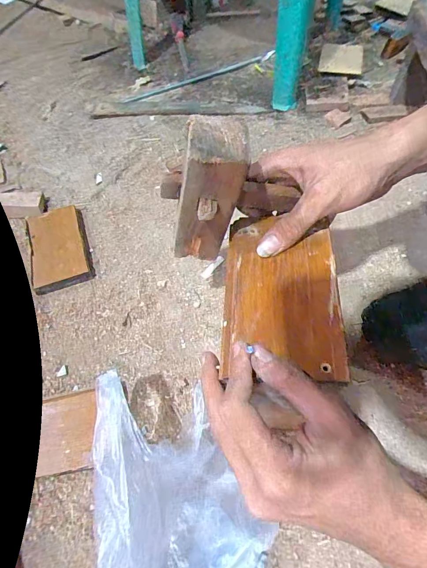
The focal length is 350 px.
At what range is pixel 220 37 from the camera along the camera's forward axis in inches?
34.19

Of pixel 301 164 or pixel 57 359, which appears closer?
pixel 301 164

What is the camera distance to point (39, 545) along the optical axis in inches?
13.12

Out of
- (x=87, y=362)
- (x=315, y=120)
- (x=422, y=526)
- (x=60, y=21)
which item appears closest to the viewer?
(x=422, y=526)

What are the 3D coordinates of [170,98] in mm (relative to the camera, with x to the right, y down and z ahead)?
(-87, -377, 701)

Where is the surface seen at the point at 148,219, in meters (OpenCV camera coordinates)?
(-0.099, -0.100, 0.531)

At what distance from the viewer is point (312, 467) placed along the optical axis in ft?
0.594

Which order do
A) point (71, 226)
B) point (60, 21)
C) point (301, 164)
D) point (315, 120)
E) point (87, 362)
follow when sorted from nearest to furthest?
point (301, 164) → point (87, 362) → point (71, 226) → point (315, 120) → point (60, 21)

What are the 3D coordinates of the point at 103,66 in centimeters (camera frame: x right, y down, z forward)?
(-25.8, -51.1, 81.2)

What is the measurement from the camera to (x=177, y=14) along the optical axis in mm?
934

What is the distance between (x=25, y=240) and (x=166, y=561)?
1.520 feet

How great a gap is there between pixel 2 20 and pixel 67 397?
143.1 cm

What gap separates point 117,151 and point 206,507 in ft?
1.843

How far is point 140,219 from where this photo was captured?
53.2cm

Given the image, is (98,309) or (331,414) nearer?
(331,414)

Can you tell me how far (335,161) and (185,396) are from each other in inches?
11.22

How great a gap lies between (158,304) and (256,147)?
35.2cm

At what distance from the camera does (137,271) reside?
0.485m

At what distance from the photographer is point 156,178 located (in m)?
0.571

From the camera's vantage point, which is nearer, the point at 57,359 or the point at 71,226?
the point at 57,359

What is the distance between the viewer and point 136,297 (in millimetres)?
462

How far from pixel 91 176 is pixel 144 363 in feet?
1.150

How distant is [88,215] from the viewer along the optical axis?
0.543 m
